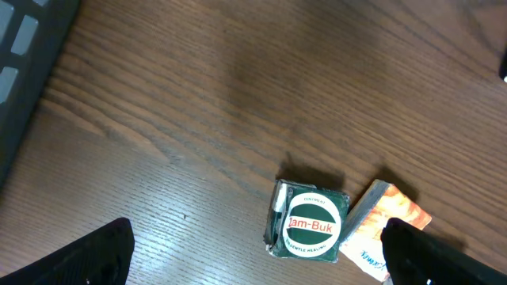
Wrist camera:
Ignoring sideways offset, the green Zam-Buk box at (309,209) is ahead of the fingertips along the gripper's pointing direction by 0.10 meters.
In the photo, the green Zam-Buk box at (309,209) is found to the right of the gripper.
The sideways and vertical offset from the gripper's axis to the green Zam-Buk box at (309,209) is 0.05 meters to the right and 0.07 meters down.
